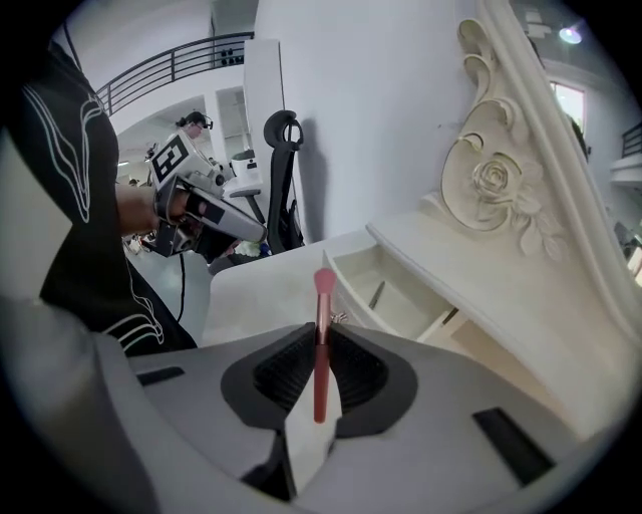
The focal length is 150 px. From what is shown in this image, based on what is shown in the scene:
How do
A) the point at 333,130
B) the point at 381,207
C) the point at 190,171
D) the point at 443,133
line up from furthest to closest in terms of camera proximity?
the point at 333,130 → the point at 381,207 → the point at 443,133 → the point at 190,171

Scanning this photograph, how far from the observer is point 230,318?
207 millimetres

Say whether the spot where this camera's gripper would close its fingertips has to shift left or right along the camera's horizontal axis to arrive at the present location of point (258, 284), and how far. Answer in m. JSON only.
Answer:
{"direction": "left", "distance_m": 0.111}

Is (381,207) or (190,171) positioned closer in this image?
(190,171)

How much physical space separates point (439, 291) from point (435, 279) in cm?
1.3

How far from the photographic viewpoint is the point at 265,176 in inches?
42.41

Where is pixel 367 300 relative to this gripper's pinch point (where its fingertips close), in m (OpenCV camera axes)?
(0.074, 0.017, 0.107)

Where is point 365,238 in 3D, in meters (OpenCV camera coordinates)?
(0.106, -0.037, 0.361)

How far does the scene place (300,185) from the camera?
105.7 centimetres

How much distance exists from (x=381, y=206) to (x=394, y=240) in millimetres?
248

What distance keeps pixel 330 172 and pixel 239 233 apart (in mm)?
557

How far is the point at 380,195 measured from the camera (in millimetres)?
384

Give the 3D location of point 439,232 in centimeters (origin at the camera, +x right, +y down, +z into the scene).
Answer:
(18.3, -3.3, 20.1)

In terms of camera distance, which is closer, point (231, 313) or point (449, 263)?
point (449, 263)

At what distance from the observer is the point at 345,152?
465mm

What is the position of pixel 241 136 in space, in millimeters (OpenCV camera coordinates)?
(-1871, -2704, 2723)

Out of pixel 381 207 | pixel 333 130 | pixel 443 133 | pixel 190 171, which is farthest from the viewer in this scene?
pixel 333 130

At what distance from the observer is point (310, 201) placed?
949mm

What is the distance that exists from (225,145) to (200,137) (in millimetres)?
1327

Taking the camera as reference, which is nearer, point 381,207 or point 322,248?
point 322,248

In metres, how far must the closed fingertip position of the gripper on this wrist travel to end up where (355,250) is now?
0.137

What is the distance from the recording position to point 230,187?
1160 mm

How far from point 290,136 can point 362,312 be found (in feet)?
2.726

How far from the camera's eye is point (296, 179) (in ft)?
3.655

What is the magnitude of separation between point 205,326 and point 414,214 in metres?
0.412

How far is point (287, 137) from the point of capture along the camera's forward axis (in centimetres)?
64.2

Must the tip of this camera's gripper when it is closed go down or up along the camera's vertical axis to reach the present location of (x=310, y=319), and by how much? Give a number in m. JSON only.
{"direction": "down", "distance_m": 0.042}
